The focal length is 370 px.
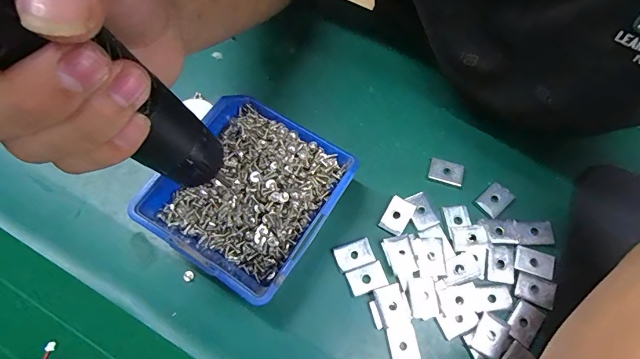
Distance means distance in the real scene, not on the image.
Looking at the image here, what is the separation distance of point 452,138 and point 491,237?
0.093 m

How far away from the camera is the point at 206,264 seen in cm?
22.5

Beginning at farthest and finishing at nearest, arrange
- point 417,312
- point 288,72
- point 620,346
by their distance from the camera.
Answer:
point 288,72 → point 417,312 → point 620,346

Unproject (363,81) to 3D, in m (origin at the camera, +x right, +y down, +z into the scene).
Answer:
(0.041, -0.093, 0.351)

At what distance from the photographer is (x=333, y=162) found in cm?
27.2

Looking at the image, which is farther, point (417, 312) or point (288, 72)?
point (288, 72)

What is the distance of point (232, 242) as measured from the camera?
0.877ft

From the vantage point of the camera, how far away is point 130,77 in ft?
0.401

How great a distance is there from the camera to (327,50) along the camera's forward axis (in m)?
0.367

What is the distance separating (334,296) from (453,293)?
8.7 cm

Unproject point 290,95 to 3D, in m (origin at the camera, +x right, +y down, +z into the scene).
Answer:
(-0.027, -0.078, 0.347)

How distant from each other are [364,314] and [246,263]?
3.73 inches

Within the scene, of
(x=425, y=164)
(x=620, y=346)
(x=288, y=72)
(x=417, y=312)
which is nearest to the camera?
(x=620, y=346)

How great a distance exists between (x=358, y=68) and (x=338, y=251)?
18.0cm

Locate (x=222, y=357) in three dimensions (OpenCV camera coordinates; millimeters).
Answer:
(-68, 125, 260)

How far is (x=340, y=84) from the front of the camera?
352mm

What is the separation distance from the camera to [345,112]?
34.0cm

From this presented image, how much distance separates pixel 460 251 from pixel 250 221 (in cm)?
15.9

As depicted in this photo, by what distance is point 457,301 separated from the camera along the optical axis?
266mm

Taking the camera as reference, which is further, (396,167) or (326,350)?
(396,167)

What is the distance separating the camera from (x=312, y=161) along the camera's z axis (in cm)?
27.2

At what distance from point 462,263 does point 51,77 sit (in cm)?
26.9

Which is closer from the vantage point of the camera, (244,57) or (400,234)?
(400,234)
